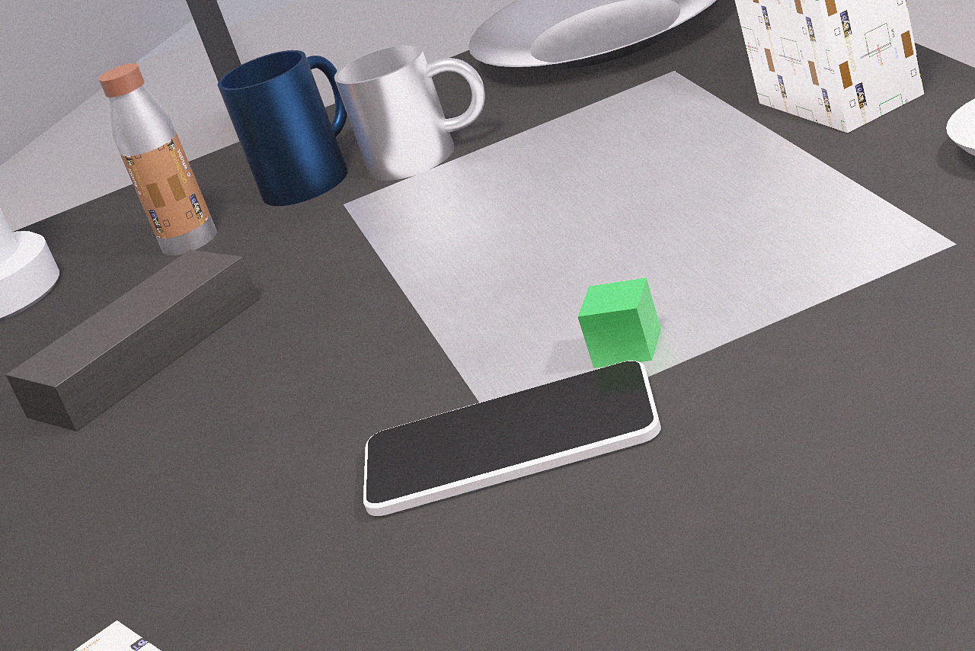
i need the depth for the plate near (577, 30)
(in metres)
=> 1.4m or so.
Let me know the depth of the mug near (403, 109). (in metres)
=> Close to 1.2m.
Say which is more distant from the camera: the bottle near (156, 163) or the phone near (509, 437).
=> The farther one is the bottle.
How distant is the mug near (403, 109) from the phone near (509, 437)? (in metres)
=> Around 0.4m, point to point.
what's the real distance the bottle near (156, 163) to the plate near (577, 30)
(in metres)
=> The distance is about 0.4m.
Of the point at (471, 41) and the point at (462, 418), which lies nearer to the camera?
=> The point at (462, 418) is in front.
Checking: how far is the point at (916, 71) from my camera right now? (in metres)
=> The depth is 1.1m.
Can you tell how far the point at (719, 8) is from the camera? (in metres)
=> The depth is 1.4m.
